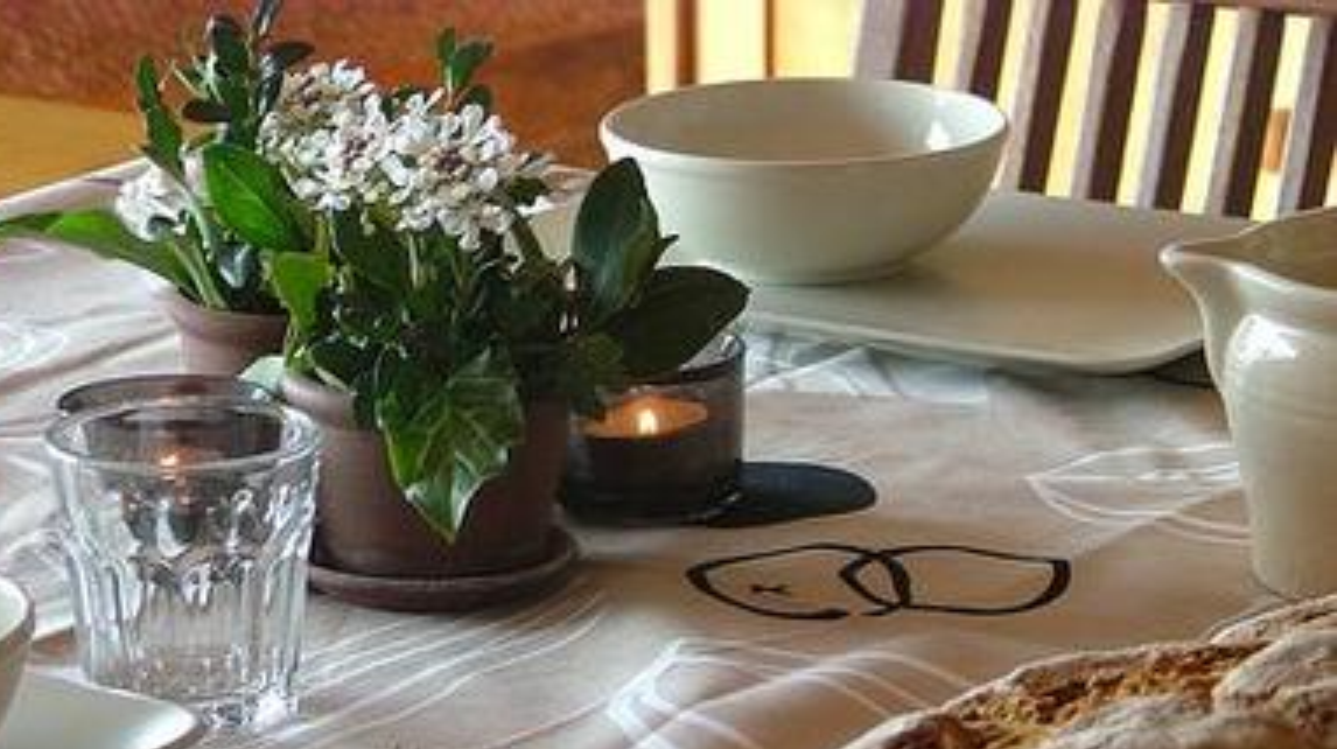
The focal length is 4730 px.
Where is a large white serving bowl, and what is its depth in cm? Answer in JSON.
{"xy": [810, 173], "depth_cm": 184.4}
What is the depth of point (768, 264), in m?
1.887
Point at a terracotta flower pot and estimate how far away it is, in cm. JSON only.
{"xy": [397, 526], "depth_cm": 158.5}
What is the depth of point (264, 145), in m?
1.631
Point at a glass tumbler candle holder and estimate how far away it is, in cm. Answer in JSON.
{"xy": [187, 540], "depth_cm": 152.0}
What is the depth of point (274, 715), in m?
1.508
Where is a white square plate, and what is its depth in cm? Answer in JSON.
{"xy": [1020, 292], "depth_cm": 190.2}
